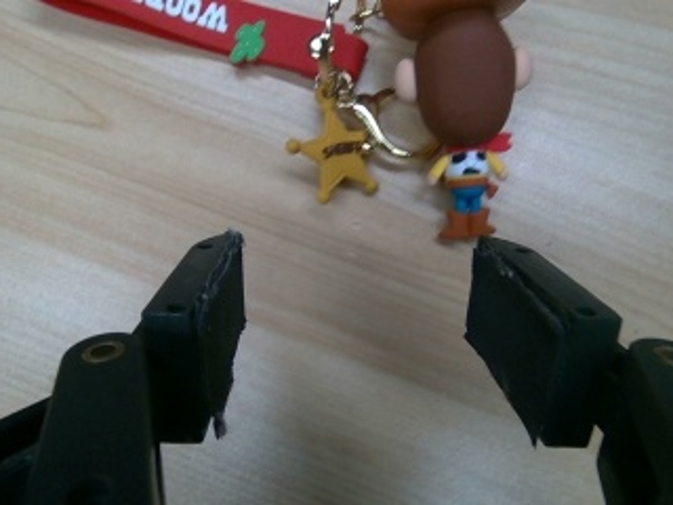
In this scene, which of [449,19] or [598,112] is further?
[598,112]

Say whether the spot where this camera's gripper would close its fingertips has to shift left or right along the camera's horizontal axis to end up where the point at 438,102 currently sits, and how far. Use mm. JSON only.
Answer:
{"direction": "right", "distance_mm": 22}

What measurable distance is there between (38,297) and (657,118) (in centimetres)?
19.8

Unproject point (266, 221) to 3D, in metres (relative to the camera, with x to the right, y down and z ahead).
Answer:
(-0.022, -0.009, 0.139)

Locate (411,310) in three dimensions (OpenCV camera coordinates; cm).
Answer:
(2.2, 1.7, 13.7)

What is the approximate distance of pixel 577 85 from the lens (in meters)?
0.142

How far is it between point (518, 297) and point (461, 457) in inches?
2.91

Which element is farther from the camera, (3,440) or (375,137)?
(375,137)

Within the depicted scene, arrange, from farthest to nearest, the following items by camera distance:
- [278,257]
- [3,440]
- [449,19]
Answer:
[278,257] > [449,19] > [3,440]

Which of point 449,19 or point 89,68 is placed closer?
point 449,19

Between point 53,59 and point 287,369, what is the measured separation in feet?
0.408

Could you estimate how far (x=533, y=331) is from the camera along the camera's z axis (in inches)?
3.09

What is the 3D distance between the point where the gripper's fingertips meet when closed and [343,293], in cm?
2.6

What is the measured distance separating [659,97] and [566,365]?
4.45 inches

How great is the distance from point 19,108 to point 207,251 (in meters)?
0.102

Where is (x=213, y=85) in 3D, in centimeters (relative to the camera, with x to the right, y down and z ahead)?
(-3.9, -5.3, 14.2)

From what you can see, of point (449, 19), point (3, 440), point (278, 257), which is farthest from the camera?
point (278, 257)

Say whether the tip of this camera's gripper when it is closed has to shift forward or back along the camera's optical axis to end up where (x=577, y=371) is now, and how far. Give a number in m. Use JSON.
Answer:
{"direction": "back", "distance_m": 0.040}

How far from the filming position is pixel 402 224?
0.139 meters

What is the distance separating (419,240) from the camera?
13.9 centimetres

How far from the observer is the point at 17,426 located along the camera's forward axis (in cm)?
6.1

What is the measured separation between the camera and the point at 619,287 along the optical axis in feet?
0.453

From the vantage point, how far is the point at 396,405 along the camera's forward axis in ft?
0.446

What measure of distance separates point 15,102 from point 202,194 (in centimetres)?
7.0

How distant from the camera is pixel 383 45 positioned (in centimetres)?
14.3

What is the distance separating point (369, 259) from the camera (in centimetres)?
13.9

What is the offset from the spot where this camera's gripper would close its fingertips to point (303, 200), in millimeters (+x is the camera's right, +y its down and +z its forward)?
(-14, -24, 27)
